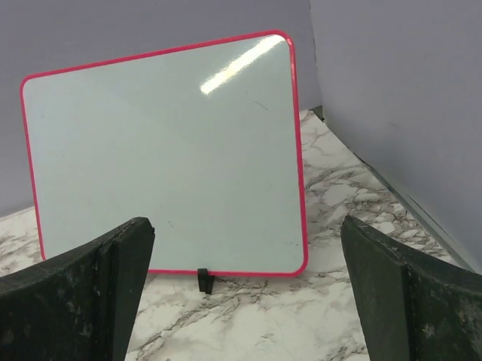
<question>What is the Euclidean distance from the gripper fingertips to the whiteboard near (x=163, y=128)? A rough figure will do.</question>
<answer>about 32 cm</answer>
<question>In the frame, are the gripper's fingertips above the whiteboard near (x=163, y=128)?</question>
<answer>no</answer>
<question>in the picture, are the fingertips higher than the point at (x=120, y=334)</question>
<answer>yes</answer>
